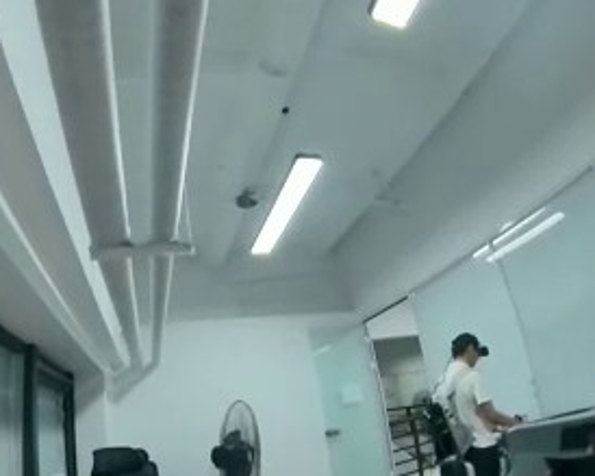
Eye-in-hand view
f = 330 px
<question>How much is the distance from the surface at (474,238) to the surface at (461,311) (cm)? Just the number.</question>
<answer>68</answer>
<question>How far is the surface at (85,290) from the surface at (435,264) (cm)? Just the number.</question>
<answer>318</answer>
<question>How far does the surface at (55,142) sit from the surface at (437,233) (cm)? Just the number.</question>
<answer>334</answer>
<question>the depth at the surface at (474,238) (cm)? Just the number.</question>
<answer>308</answer>
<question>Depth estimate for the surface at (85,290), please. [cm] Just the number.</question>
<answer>138</answer>
